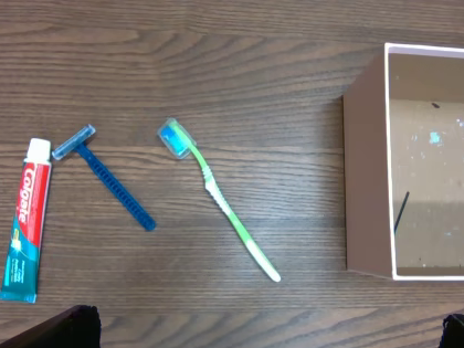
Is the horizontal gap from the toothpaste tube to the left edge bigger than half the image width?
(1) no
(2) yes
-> 1
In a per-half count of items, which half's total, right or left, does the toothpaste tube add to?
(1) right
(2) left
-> 2
